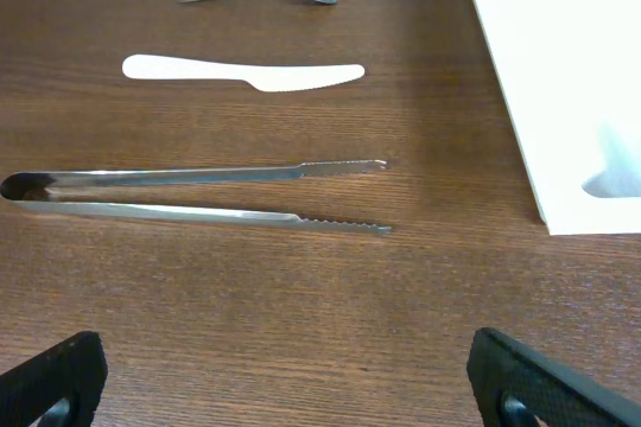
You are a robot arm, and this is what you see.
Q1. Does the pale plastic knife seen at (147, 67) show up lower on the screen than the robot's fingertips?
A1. no

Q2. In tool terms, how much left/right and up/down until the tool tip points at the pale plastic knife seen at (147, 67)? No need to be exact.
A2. 106 millimeters to the left, 45 millimeters up

